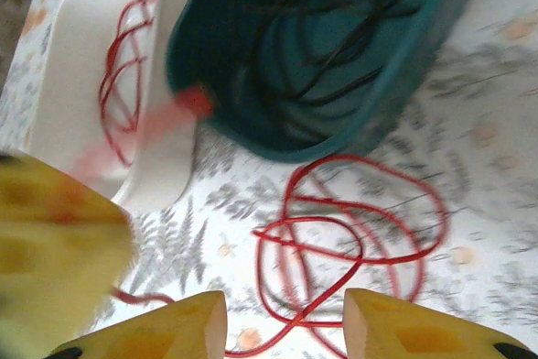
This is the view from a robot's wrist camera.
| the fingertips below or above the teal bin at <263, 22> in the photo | below |
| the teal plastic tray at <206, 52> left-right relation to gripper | left |
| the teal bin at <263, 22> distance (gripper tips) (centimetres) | 25.0 |
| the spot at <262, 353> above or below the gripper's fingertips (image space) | below |
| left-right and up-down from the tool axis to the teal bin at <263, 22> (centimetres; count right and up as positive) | (-1.4, 5.9) |
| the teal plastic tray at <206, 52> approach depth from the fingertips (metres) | 0.211 |
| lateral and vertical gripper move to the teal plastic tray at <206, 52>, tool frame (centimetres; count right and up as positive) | (-5.5, 3.9) |
